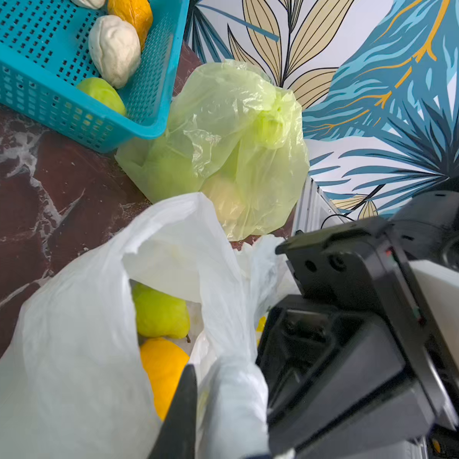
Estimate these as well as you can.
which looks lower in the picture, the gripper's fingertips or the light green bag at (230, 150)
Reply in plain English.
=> In the picture, the gripper's fingertips appear lower than the light green bag at (230, 150).
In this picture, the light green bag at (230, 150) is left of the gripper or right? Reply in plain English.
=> Horizontally, the light green bag is offset from the gripper to the right.
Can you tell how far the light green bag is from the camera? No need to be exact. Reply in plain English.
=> The photo places the light green bag at a depth of 33 centimetres.
